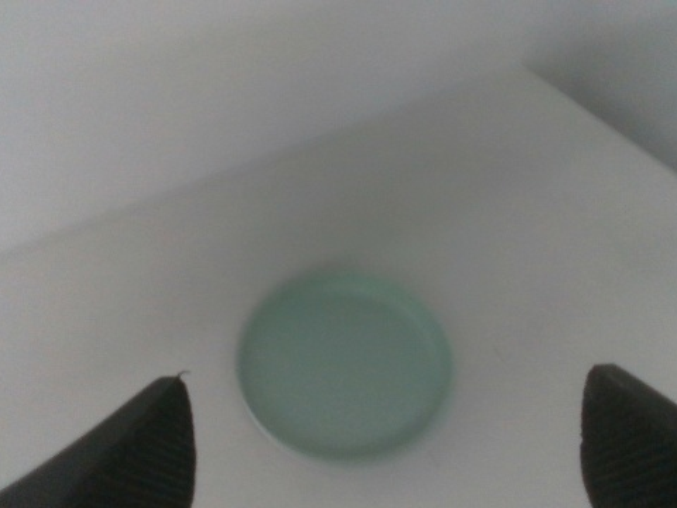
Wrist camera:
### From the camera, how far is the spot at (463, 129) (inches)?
31.4

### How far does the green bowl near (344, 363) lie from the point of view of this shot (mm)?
571

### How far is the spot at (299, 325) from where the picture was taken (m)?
0.599

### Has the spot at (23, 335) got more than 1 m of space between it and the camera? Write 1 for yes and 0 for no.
0

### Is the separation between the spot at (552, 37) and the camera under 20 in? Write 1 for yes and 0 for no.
0

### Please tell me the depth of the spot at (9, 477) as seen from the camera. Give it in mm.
504

